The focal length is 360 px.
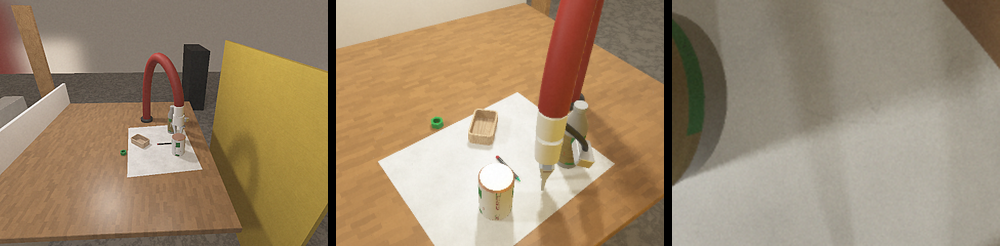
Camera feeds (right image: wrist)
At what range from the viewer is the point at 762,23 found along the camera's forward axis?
10.3 centimetres

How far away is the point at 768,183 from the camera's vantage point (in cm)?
10.9

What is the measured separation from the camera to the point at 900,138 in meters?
0.102

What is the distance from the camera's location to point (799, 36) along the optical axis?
0.102 meters

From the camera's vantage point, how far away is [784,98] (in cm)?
10.5

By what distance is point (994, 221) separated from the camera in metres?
0.101
